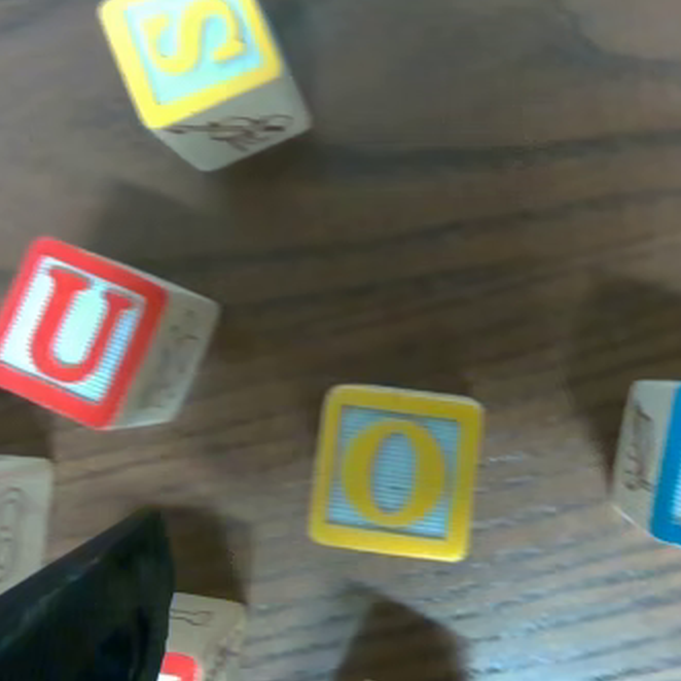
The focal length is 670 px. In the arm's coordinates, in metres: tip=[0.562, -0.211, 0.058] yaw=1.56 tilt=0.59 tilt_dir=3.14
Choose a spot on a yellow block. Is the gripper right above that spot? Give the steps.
Yellow block: pixel (398, 437)
Where the gripper would land: (423, 518)
Gap right in the image ≈ -0.005 m
Gap up in the image ≈ 0.015 m
Image right, in the arm's axes = (cos(yaw), sin(yaw)) = (cos(1.56), sin(1.56)) = (0.011, 1.000)
Image up, in the arm's axes = (-sin(yaw), cos(yaw)) = (-1.000, 0.011)
Move = gap right × image right + gap up × image up = -0.005 × (0.011, 1.000) + 0.015 × (-1.000, 0.011) = (-0.015, -0.005) m
Goal = tip + move = (0.562, -0.211) + (-0.015, -0.005) = (0.547, -0.216) m
Distance to move = √((-0.015)² + (-0.005)²) = 0.016 m
Lined up (within 0.02 m)? 0.016 < 0.02, so yes
